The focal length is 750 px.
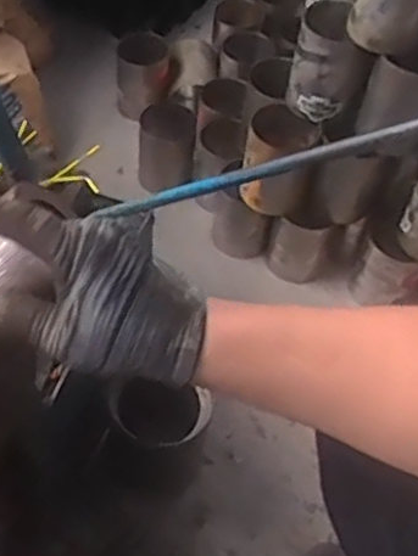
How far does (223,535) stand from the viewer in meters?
0.954

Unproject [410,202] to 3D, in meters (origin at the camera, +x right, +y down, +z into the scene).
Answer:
(0.256, -0.100, 1.006)

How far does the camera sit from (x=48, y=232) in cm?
42.3

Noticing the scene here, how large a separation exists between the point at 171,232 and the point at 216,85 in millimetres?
296

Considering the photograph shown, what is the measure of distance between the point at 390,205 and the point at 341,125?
0.127 meters

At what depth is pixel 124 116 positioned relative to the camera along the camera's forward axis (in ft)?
4.473

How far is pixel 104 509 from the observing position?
929mm

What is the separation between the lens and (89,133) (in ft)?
4.372

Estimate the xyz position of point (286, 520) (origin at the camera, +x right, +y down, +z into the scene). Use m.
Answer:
(0.092, 0.295, 0.967)

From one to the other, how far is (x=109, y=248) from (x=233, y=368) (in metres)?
0.104

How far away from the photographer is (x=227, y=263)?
1173mm

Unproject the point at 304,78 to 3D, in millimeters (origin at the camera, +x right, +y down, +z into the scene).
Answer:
(121, -258, 972)

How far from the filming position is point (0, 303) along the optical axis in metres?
0.441

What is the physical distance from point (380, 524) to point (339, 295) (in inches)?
24.42

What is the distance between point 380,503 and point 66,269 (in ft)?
0.985

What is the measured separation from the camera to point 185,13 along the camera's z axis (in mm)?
1547

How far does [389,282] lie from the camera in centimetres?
108.8

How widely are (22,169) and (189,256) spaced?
51.3cm

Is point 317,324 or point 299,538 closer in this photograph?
point 317,324
